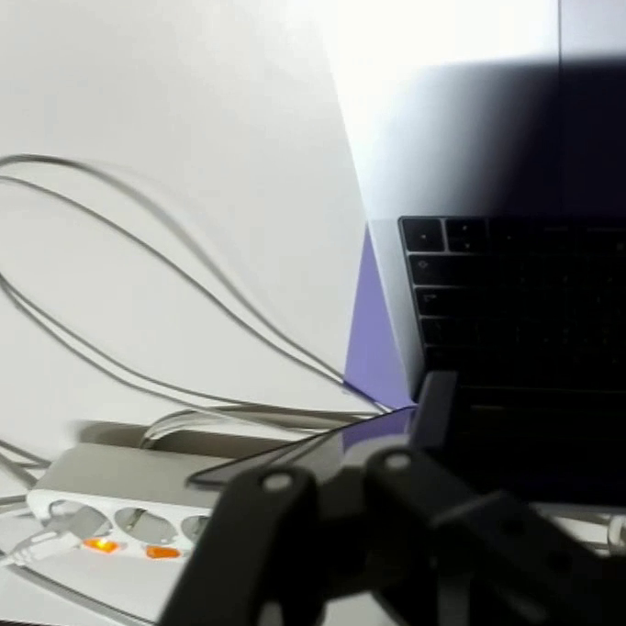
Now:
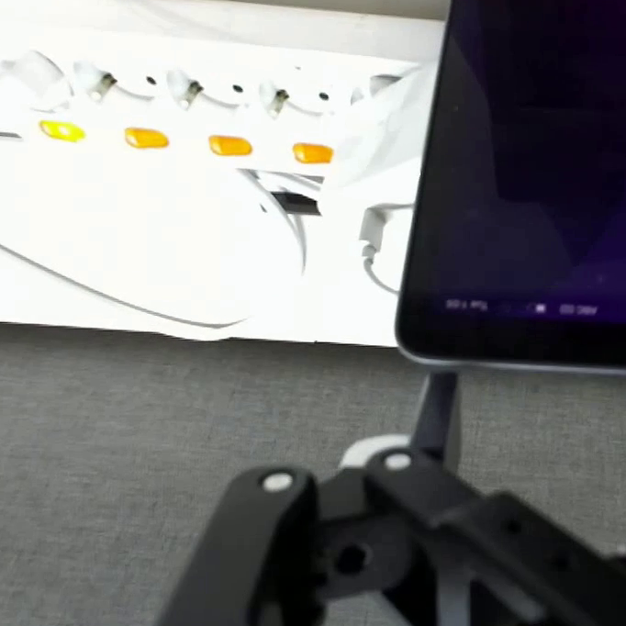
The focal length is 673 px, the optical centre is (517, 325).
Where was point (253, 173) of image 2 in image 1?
hidden
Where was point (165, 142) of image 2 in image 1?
[176, 554]
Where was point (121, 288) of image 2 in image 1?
[135, 607]
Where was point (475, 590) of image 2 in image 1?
on the gripper
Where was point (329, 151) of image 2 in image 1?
hidden
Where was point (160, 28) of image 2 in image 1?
[180, 491]
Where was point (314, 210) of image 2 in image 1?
hidden
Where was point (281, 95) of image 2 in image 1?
hidden
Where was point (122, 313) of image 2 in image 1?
[133, 623]
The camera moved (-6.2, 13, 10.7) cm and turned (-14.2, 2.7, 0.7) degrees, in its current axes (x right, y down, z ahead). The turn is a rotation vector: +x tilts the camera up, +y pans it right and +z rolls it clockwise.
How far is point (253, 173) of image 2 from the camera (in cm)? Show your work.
Match in image 1: hidden, so can't triangulate
Depth by eye ≈ 40.1 cm
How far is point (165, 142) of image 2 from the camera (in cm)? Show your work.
Match in image 1: (176, 554)
Lens distortion: small
Corrected for the turn = (176, 554) rotated by (14.2, -2.7, -0.7) degrees = (156, 386)
Shift in y = 386 - 142 = 244 px
Pixels from centre = 386 - 325 = 61 px
Depth = (focal length · move down - pixels from centre · move ahead) / shift = (673 · 13 - 61 · 10.7) / 244 = (8749 - 652.7) / 244 = 8096.3 / 244 = 33.2 cm
